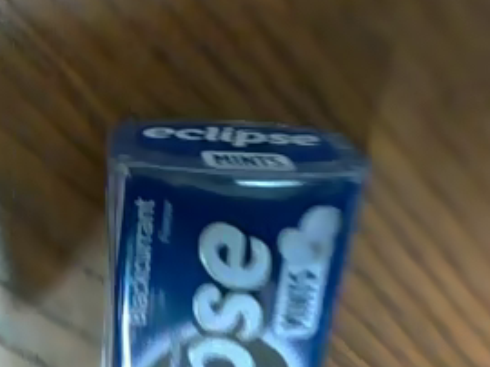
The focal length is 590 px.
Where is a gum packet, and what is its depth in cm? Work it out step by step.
Pixel: (229, 322)
Edges: (108, 309), (331, 319)
Size in the image = √((331 − 108)² + (319 − 309)²) = 223 px
Actual size ≈ 3.5 cm
Distance from the camera = focal length × actual size / size in the image = 590 × 3.5 / 223 = 9.3 cm
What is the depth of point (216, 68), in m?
0.100
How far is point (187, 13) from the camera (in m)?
0.096
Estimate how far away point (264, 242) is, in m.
0.087
